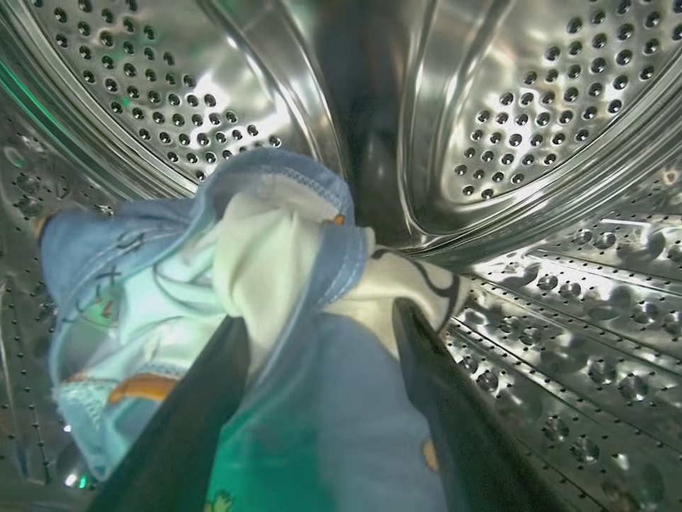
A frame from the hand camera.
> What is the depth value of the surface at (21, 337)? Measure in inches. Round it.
Close to 8 inches.
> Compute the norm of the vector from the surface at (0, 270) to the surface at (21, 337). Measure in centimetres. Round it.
approx 5 centimetres
